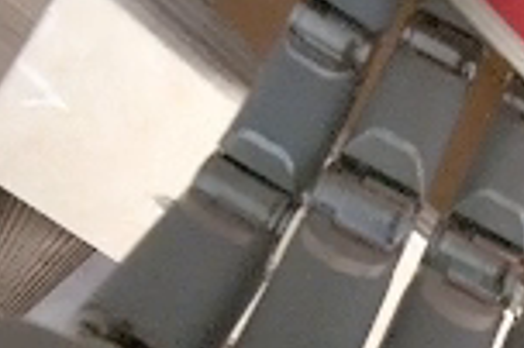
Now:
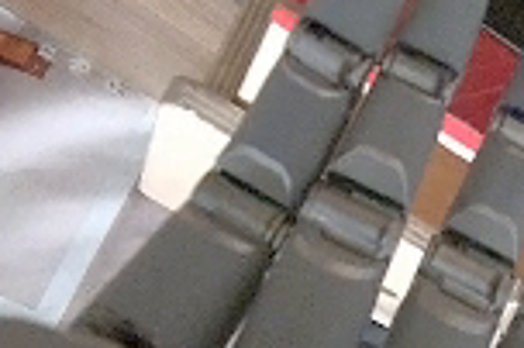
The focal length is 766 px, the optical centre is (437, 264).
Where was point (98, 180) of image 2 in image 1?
out of view
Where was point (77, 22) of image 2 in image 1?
out of view
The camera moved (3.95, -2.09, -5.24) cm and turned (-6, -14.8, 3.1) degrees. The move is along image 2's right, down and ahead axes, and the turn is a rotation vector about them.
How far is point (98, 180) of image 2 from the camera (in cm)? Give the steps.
In image 1: out of view, so can't triangulate
Depth by eye ≈ 60.0 cm
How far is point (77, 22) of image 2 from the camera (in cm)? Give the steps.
In image 1: out of view, so can't triangulate
Depth by eye ≈ 52.8 cm
